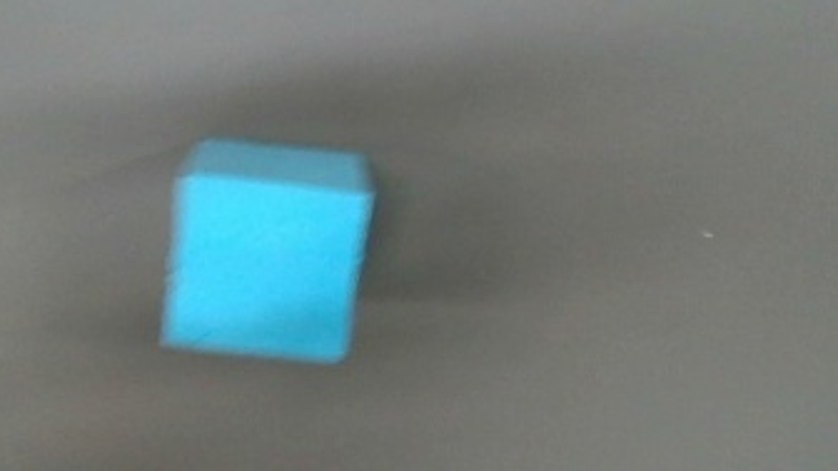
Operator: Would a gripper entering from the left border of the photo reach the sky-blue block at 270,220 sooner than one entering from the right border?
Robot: yes
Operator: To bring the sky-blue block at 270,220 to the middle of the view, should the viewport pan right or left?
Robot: left
